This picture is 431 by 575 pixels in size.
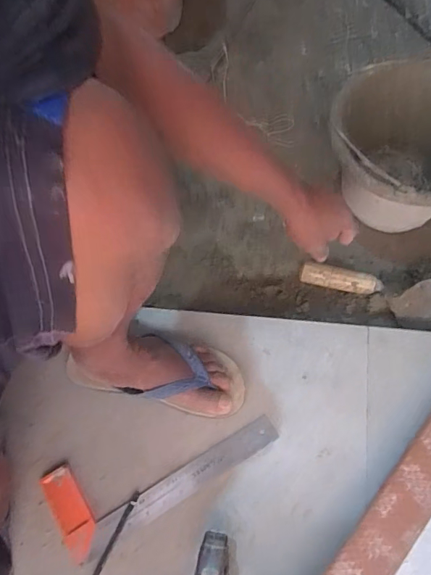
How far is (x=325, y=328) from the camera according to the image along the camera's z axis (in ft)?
2.149

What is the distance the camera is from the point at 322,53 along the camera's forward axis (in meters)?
0.981

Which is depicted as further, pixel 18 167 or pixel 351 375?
pixel 351 375

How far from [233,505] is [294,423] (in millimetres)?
137

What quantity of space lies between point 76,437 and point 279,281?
390 mm

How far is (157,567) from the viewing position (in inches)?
20.97

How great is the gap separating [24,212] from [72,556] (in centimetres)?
51.5

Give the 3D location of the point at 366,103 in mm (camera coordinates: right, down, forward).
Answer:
(250, -298, 758)

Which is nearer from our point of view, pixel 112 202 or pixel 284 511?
pixel 112 202

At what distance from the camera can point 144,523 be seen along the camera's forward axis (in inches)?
21.77

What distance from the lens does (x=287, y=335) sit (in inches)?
25.73

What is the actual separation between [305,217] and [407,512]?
385mm

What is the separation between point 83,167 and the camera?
21.8cm

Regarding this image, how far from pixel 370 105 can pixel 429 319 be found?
1.204 feet

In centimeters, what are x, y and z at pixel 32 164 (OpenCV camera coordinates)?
(-7.6, -5.0, 19.8)

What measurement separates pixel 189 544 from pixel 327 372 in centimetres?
29.9

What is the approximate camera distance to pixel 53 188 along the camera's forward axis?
0.204 m

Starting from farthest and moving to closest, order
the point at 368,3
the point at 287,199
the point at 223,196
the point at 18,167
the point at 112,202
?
the point at 368,3 → the point at 223,196 → the point at 287,199 → the point at 112,202 → the point at 18,167

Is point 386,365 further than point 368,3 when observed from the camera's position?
No

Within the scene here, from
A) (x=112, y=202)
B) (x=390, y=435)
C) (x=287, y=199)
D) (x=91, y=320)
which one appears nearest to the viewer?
(x=112, y=202)

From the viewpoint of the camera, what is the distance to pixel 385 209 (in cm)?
69.8

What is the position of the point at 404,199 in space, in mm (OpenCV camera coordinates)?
(260, -117, 610)

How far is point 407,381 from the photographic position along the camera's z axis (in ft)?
2.017
